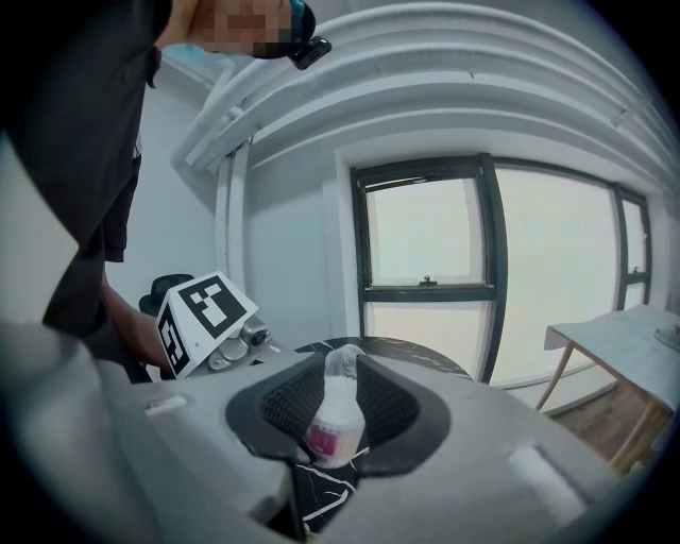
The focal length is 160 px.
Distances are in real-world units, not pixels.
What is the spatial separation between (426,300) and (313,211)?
0.89 meters

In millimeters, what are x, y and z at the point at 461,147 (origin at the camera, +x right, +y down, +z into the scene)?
(739, -772, 692)

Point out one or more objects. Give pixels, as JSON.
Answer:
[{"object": "clear lid", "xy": [343, 366]}]

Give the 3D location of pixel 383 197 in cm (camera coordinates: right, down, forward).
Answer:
(29.5, -53.5, 105.3)

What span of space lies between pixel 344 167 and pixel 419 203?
547 mm

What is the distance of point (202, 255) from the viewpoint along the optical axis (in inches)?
41.86

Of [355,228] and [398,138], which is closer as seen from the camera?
[398,138]

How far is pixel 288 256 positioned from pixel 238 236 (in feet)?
1.13

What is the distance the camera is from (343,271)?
832 mm

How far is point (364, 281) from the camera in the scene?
3.549ft

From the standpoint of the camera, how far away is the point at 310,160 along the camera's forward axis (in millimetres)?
867

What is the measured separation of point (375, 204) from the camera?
1.08m

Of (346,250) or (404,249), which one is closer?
(346,250)

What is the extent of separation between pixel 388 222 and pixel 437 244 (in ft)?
1.19

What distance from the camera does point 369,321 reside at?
45.13 inches

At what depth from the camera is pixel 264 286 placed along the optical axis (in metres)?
1.07

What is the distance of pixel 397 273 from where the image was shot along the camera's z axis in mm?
1080

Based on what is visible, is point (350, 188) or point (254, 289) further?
point (254, 289)
